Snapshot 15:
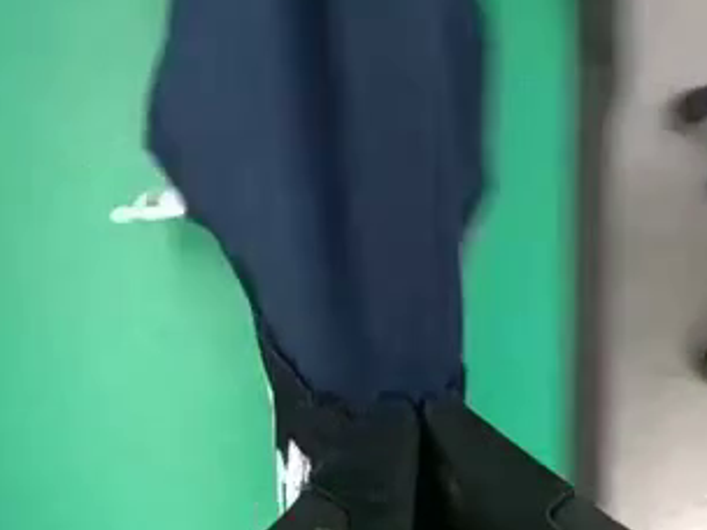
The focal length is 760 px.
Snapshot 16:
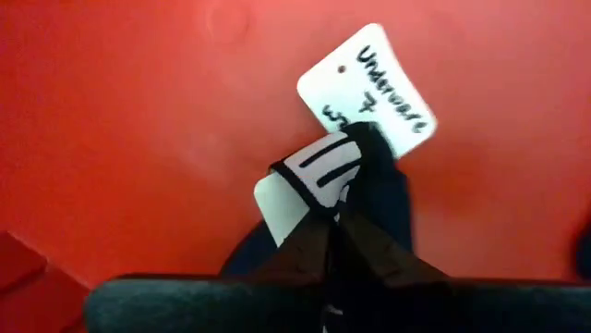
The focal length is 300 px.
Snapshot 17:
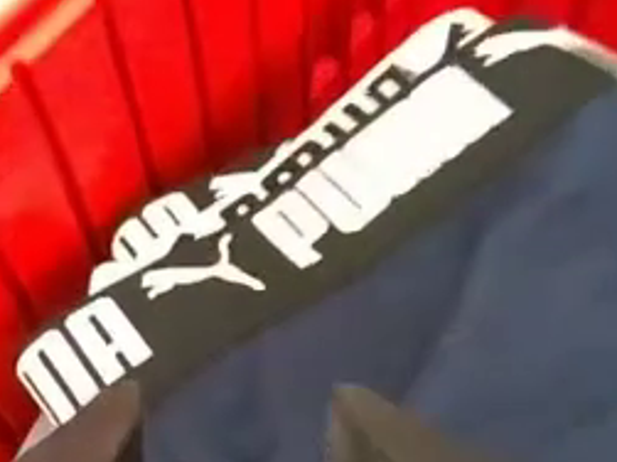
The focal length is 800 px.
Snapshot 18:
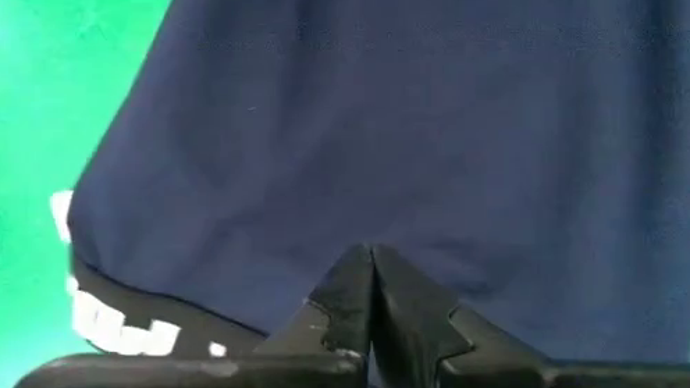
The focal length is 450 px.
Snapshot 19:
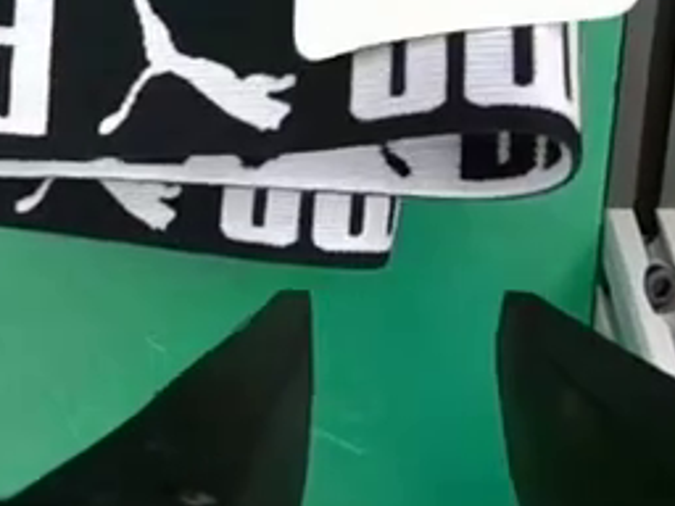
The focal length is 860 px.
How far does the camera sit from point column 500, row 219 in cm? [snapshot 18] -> 16.1
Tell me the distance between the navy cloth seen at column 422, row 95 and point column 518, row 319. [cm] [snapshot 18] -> 8.6
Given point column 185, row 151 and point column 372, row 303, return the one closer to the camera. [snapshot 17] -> point column 372, row 303
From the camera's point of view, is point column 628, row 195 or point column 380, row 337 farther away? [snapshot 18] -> point column 628, row 195
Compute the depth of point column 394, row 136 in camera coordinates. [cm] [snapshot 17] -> 24.3
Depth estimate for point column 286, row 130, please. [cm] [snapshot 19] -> 13.0
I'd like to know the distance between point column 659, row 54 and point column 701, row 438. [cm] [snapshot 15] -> 59.9
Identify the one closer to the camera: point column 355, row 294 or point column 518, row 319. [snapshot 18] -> point column 355, row 294
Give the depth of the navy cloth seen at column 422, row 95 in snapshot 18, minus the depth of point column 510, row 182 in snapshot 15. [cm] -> -17.2
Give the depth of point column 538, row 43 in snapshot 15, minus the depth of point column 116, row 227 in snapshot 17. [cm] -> 11.1
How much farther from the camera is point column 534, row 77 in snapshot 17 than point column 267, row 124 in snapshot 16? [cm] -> 13.1
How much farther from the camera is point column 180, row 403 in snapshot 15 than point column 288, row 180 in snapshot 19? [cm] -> 18.0
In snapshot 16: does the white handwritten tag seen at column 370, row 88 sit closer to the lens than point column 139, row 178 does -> yes
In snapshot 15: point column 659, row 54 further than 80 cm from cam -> yes
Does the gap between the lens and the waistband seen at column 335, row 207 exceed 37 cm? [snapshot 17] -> no
